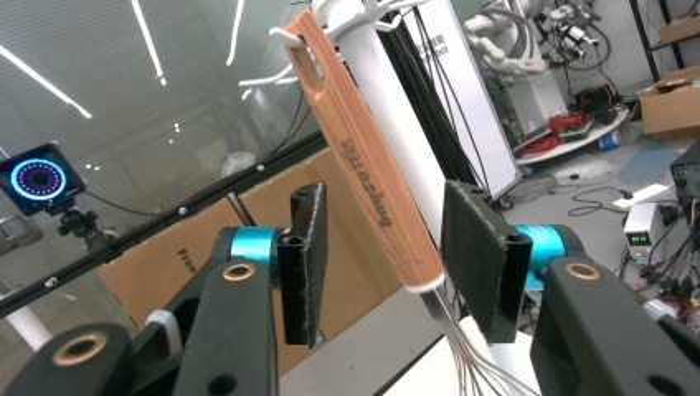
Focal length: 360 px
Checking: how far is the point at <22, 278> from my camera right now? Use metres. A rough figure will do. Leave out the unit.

1.9

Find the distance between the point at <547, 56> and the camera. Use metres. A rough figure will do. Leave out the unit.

2.5

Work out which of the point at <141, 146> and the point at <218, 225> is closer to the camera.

point at <218, 225>

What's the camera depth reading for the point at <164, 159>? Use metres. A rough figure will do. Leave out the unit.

2.3

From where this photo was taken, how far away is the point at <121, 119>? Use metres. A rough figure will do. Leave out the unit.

2.2

